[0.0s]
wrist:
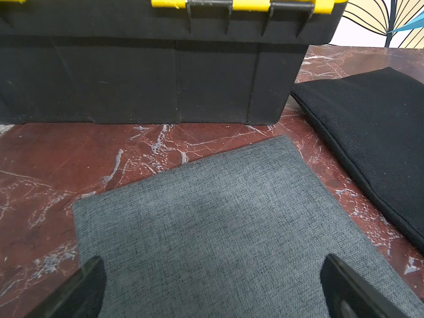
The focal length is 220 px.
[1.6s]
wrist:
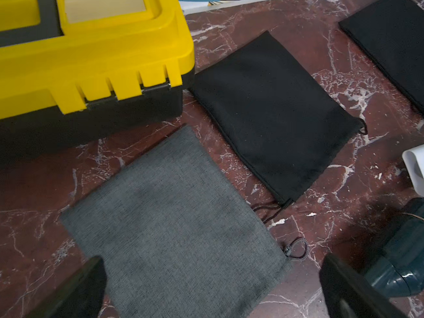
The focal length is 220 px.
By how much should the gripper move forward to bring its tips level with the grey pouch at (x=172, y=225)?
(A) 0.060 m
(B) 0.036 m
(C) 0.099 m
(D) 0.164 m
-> D
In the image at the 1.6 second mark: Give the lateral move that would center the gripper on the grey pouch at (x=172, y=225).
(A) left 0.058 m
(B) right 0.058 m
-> A
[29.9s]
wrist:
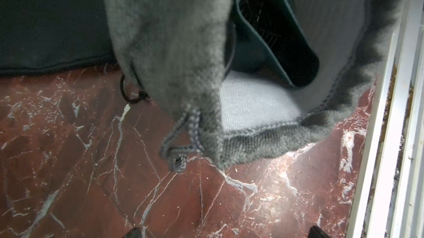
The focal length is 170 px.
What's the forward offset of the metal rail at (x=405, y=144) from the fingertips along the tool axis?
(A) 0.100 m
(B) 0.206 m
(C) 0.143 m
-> C
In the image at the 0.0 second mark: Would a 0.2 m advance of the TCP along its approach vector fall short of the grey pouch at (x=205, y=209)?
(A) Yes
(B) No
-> B
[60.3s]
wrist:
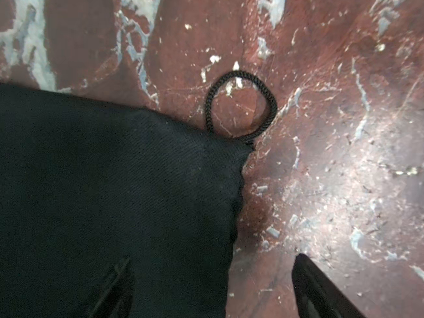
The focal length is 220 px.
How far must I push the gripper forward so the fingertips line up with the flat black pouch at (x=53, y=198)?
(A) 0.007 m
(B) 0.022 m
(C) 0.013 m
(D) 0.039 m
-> D
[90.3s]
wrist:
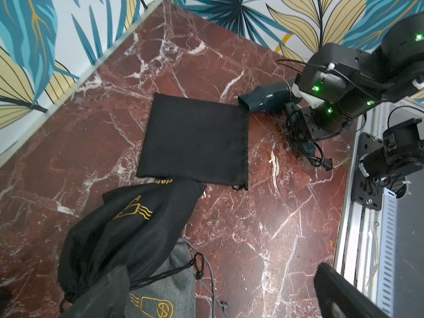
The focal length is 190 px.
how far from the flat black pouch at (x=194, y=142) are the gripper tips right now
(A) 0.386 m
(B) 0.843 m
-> A
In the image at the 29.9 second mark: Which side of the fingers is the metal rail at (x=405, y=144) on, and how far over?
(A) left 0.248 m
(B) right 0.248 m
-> B
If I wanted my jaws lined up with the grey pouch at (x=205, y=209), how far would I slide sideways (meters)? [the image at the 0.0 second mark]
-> Left 0.006 m
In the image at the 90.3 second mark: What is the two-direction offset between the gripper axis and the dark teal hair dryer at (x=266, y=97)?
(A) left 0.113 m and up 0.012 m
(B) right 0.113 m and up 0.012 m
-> B
